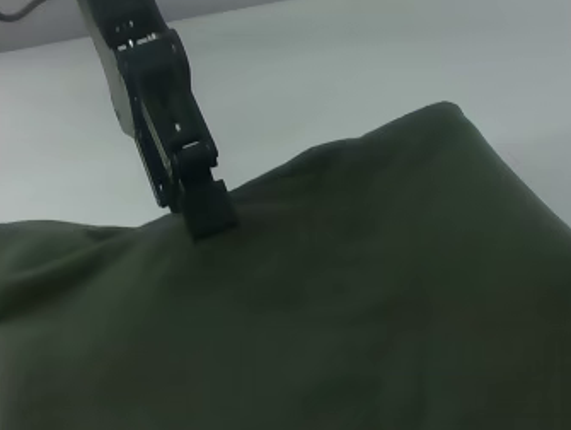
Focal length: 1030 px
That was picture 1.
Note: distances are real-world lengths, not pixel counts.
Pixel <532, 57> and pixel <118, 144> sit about 26 centimeters from each other.
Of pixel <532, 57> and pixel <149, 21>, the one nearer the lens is pixel <149, 21>.
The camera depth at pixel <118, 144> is 58 centimeters.
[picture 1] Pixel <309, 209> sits 45 centimeters from the camera.
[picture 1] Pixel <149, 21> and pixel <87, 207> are 13 centimeters apart.
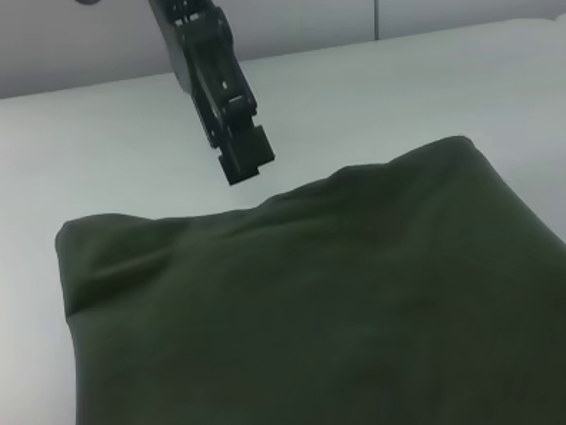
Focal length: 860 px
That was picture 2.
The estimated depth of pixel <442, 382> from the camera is 35 centimeters.
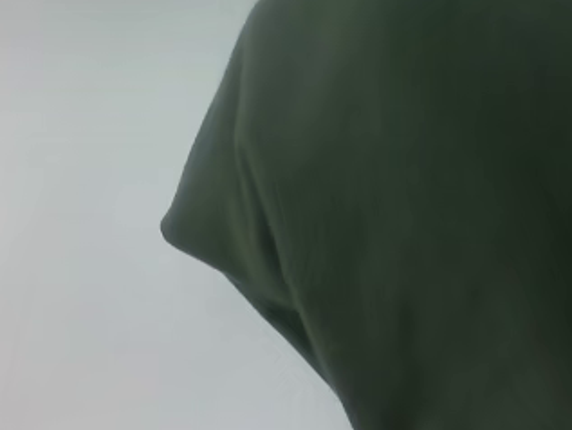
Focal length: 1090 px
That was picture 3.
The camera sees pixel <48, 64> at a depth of 36 centimeters.
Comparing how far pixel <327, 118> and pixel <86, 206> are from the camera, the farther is pixel <86, 206>.
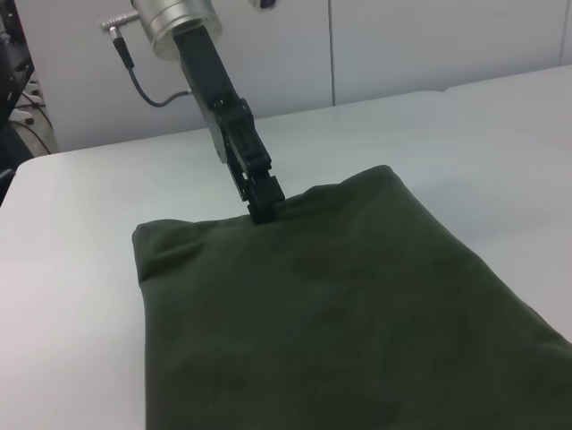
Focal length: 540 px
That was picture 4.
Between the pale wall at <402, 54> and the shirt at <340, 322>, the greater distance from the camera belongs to the pale wall.
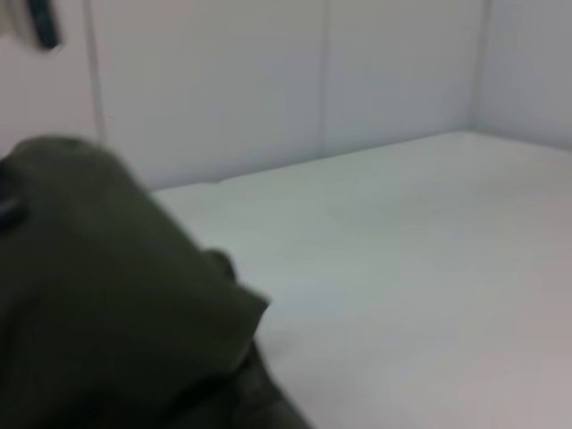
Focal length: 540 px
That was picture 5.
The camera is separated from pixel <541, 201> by 73 centimeters.
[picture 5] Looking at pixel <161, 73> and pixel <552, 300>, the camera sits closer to pixel <552, 300>.
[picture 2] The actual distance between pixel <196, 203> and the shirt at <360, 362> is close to 19 centimeters.
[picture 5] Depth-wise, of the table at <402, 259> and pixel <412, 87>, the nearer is the table at <402, 259>.
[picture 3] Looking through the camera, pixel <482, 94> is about 26 centimeters away.
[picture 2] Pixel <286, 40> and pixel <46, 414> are 51 centimeters apart.
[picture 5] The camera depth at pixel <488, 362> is 39 centimeters.
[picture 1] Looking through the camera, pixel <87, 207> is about 51 centimeters away.
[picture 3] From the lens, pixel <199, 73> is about 32 centimeters away.
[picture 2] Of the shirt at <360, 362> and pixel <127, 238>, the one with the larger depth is pixel <127, 238>.
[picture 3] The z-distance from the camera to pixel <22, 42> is 37 centimeters.
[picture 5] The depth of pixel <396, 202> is 74 centimeters.
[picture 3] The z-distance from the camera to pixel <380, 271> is 28 centimeters.
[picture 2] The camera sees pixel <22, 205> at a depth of 54 centimeters.
